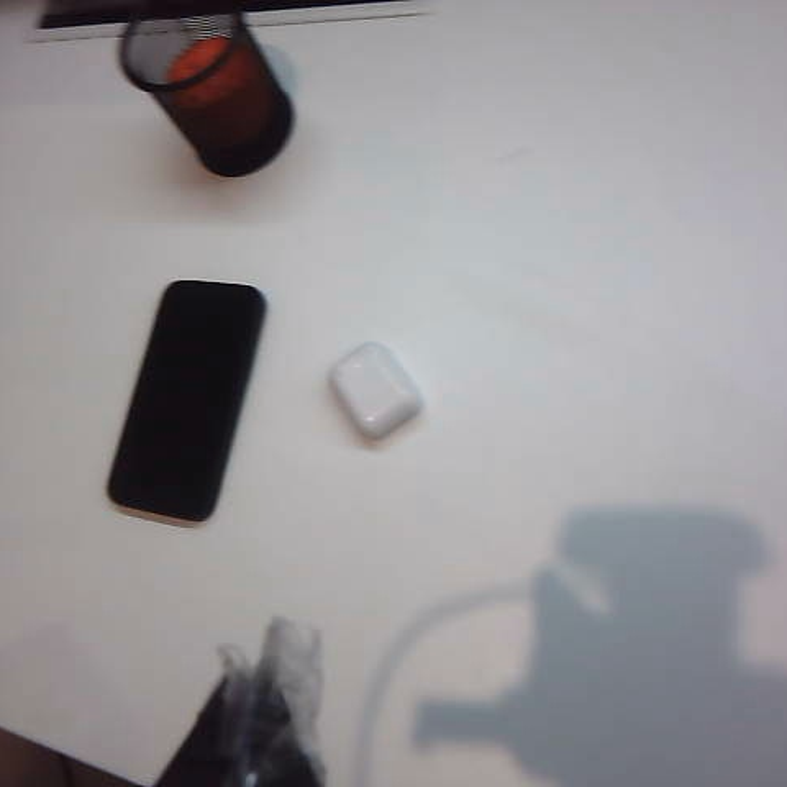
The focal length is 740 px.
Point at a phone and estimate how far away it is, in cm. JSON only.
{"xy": [174, 446], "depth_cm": 48.9}
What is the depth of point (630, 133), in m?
0.461
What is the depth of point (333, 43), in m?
0.569
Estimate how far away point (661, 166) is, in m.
0.447
